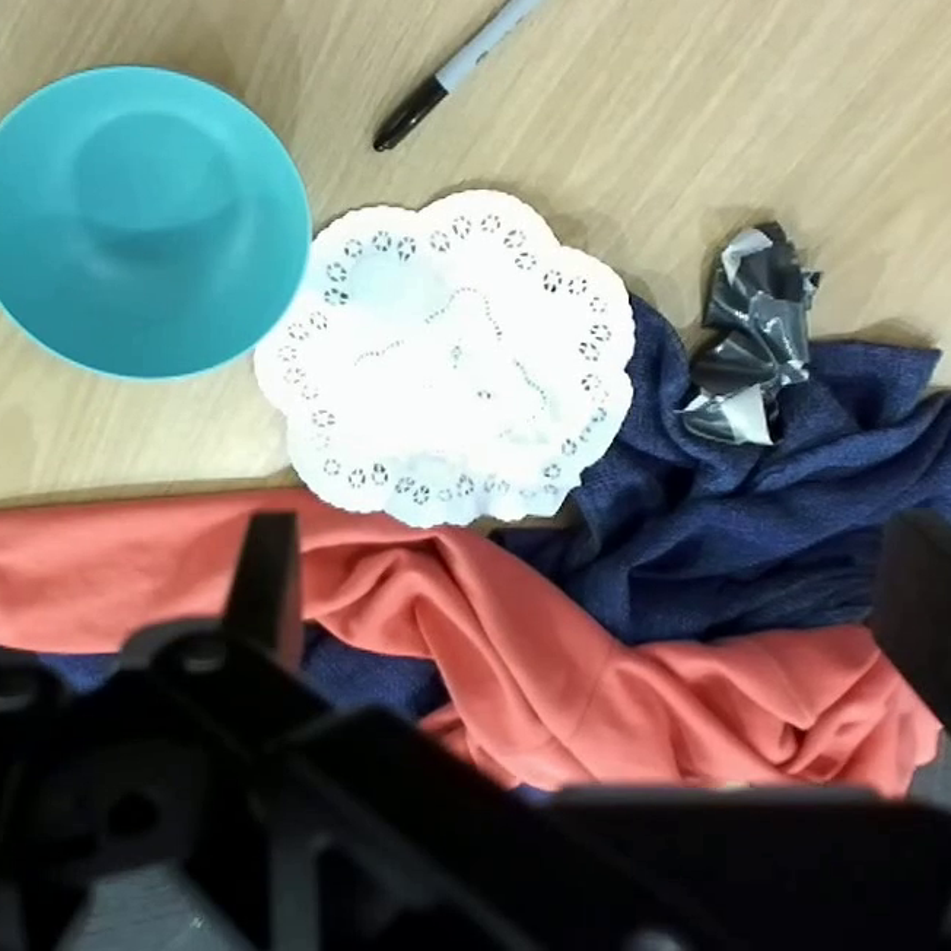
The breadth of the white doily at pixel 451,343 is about 23.1 centimetres.
